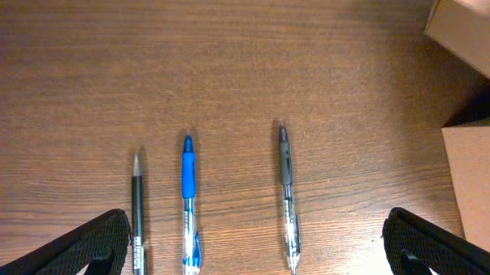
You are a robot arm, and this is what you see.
Question: If the dark pen at <138, 239> swapped spots with whatever lies at the centre of the frame, would the dark pen at <138, 239> head right or left?
[A] right
[B] left
Answer: [A]

Question: Suppose the lens faces north horizontally: is the box at <474, 20> more to the east or west of the image centre?
[A] east
[B] west
Answer: [A]

